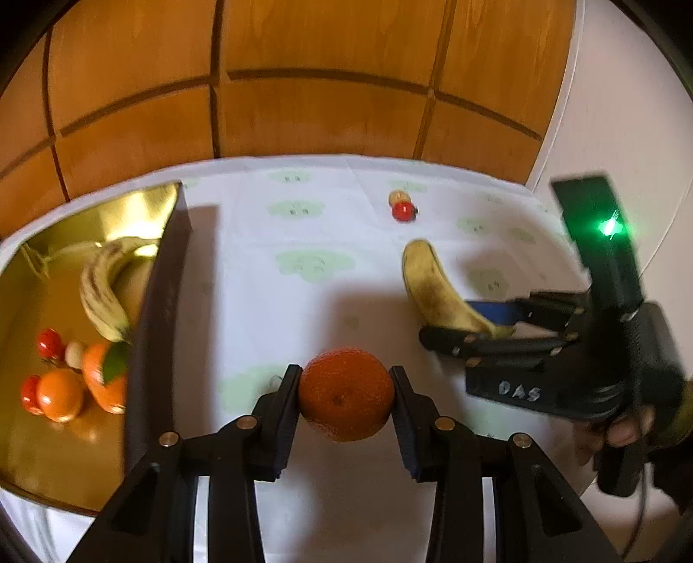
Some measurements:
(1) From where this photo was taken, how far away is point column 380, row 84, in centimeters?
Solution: 35.2
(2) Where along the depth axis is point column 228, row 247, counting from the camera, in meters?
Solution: 0.232
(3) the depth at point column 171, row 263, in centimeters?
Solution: 16.9
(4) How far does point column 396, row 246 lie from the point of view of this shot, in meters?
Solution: 0.270
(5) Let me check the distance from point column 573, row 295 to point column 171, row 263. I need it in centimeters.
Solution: 30.6
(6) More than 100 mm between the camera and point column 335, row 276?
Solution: Yes.
